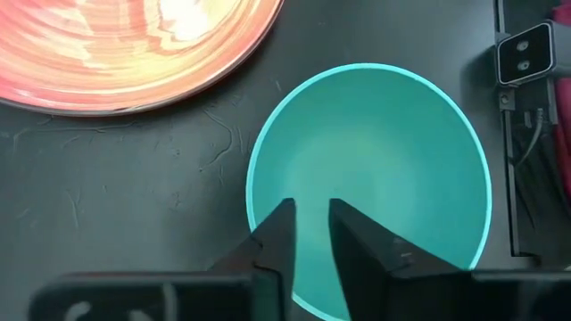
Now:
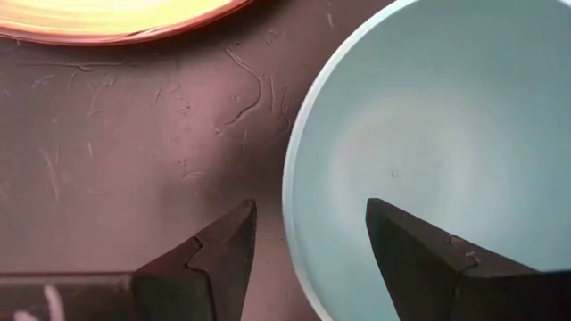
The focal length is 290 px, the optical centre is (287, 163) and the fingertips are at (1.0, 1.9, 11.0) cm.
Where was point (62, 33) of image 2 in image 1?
[89, 108]
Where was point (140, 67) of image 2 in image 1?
[143, 126]
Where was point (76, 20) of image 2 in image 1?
[98, 99]
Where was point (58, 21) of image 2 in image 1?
[86, 101]
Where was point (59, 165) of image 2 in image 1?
[79, 203]
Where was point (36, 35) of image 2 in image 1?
[67, 111]
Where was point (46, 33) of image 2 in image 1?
[75, 109]
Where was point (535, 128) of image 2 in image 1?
[418, 151]
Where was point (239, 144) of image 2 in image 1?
[218, 178]
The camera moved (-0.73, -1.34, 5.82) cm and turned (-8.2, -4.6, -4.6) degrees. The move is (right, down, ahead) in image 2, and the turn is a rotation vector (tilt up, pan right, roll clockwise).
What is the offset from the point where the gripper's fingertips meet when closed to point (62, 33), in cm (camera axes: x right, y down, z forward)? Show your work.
Same point in image 1: (89, 108)
Lens distortion: small
Corrected for the turn = (89, 108) rotated by (8.2, 4.6, 4.6) degrees = (121, 53)
Shift in x = 121 − 62 = 59 px
Pixels from centre = 121 − 287 = -166 px
Depth = (focal length × move right − pixels from centre × move ahead) / shift = (290 × (-0.73) − (-166) × 5.82) / 59 = (-211.7 − (-966.12)) / 59 = 754.42 / 59 = 12.8 cm
Right of the camera ≈ -10.1 cm
Down from the camera ≈ -5.8 cm
From the fingertips = (right, down, depth) − fingertips = (-10.1, -5.8, 12.8) − (1.0, 1.9, 11.0) = (-11.1, -7.7, 1.8) cm
Between the fingers? no
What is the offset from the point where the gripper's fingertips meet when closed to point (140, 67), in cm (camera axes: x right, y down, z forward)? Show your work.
Same point in image 1: (143, 126)
Lens distortion: small
Corrected for the turn = (143, 126) rotated by (8.2, 4.6, 4.6) degrees = (172, 74)
Shift in x = 172 − 140 = 32 px
Pixels from centre = 172 − 287 = -115 px
Depth = (focal length × move right − pixels from centre × move ahead) / shift = (290 × (-0.73) − (-115) × 5.82) / 32 = (-211.7 − (-669.3)) / 32 = 457.6 / 32 = 14.3 cm
Right of the camera = (x − centre x) × depth / focal length = (140 − 287) × 14.3 / 290 = -7.2 cm
Down from the camera = (y − centre y) × depth / focal length = (67 − 163) × 14.3 / 290 = -4.7 cm
From the fingertips = (right, down, depth) − fingertips = (-7.2, -4.7, 14.3) − (1.0, 1.9, 11.0) = (-8.2, -6.6, 3.3) cm
Between the fingers? no
